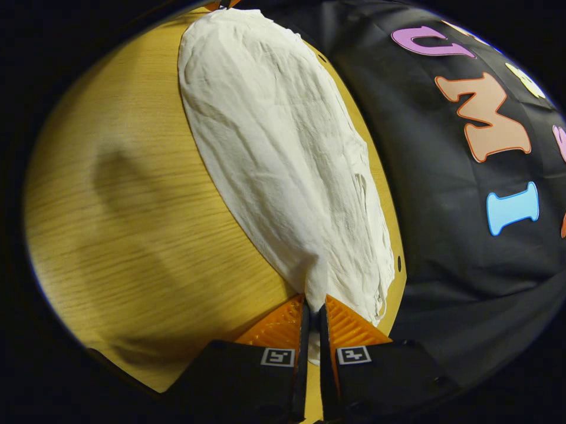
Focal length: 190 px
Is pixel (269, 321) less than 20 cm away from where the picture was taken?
Yes
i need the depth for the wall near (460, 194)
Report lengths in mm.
Approximately 420 mm
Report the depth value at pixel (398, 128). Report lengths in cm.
Approximately 51.4 cm
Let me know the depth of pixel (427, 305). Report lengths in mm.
Approximately 566 mm
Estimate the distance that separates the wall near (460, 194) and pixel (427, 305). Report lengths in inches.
Approximately 23.0 in
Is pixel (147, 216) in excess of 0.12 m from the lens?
No
